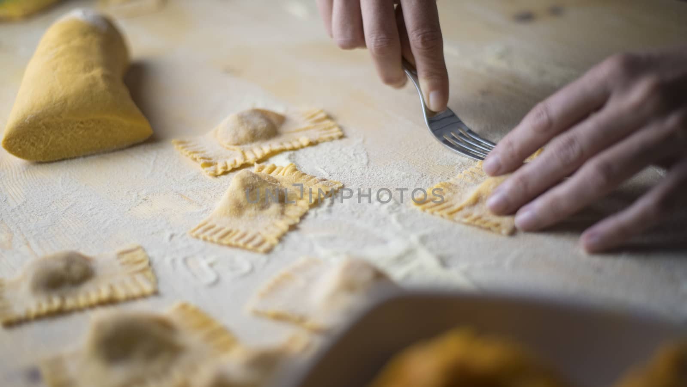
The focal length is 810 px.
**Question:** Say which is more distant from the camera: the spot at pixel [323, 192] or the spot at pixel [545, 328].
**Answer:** the spot at pixel [323, 192]

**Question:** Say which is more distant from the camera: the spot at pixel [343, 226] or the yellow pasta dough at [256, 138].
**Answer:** the yellow pasta dough at [256, 138]

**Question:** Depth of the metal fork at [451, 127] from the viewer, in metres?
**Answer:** 0.389 m

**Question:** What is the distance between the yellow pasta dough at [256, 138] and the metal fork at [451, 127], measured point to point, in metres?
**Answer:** 0.094 m

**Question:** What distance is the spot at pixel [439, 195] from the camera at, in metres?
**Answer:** 0.349 m

